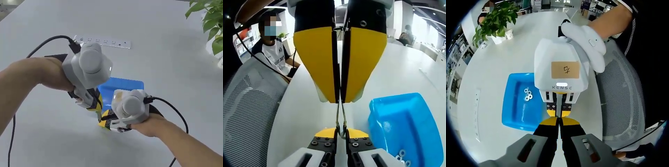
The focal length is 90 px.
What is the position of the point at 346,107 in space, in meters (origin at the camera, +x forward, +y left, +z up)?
(0.174, -0.025, -0.050)

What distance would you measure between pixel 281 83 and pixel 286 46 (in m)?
3.058

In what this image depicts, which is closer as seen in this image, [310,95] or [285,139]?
[285,139]

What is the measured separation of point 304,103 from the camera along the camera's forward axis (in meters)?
0.194

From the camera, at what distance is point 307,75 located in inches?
11.25

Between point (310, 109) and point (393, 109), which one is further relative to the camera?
point (310, 109)

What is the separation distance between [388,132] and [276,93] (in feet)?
0.983

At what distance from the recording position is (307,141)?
12.5 cm

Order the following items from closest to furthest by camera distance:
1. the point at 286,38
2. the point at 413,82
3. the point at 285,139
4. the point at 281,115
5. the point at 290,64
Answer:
the point at 285,139 → the point at 281,115 → the point at 413,82 → the point at 290,64 → the point at 286,38

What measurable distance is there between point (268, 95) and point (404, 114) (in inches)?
13.54

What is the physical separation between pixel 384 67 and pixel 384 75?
0.207ft

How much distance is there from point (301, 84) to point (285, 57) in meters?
0.680

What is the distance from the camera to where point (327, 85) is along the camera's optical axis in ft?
0.165

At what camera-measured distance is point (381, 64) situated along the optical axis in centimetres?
29.9

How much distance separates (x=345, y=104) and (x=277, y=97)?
201mm

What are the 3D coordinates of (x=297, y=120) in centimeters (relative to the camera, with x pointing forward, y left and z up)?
(16.0, 8.1, -7.7)

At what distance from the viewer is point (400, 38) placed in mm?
1471

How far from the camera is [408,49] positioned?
522 mm

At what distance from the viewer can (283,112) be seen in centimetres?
17.6

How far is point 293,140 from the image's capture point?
0.125 metres

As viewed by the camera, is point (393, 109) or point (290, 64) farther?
point (290, 64)

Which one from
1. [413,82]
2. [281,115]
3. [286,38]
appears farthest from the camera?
[286,38]

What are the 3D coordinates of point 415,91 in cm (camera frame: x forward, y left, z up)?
(17.3, -24.4, -2.0)
